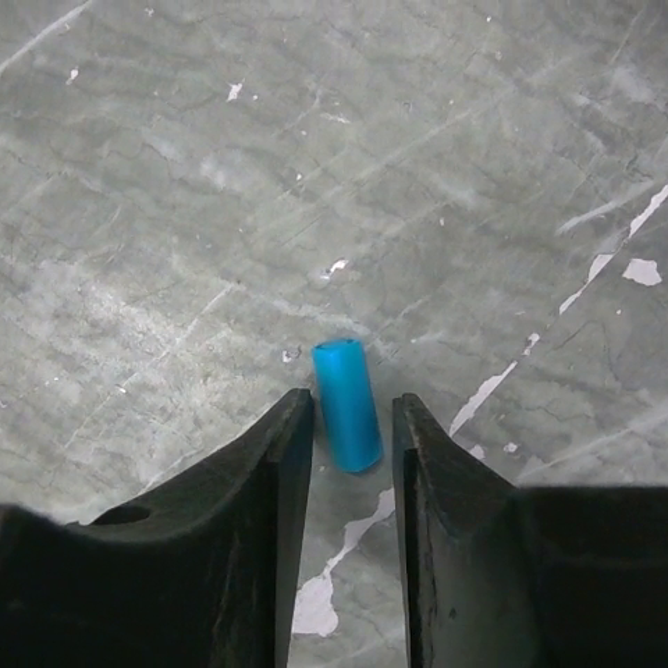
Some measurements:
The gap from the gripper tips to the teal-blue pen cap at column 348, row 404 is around 0.004 meters.
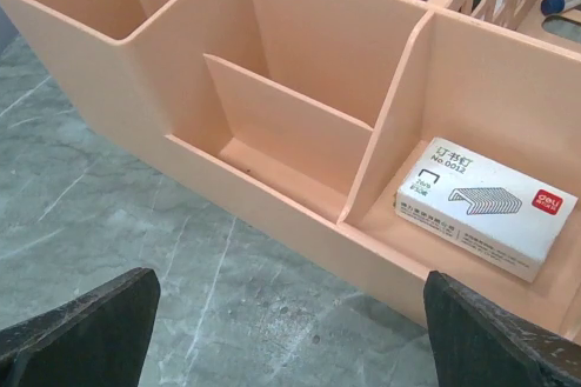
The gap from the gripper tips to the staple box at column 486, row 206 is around 0.075 meters.
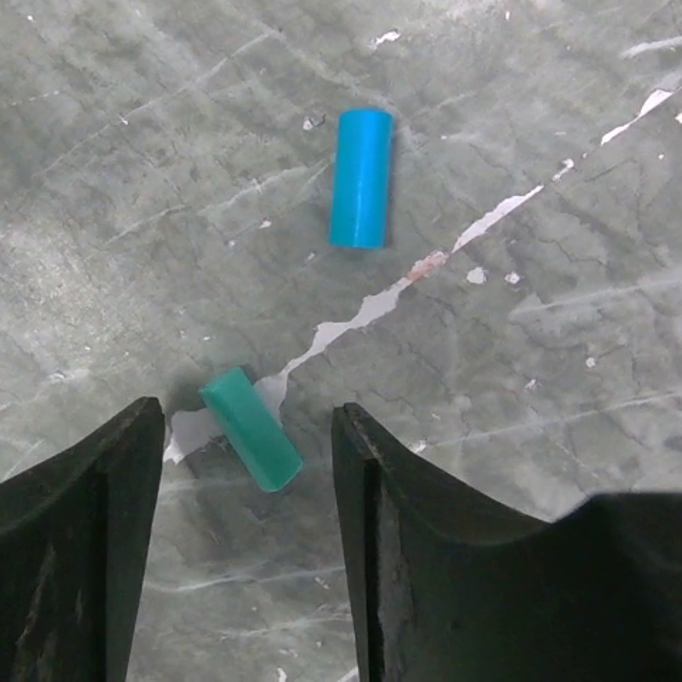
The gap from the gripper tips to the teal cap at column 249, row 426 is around 0.005 meters.
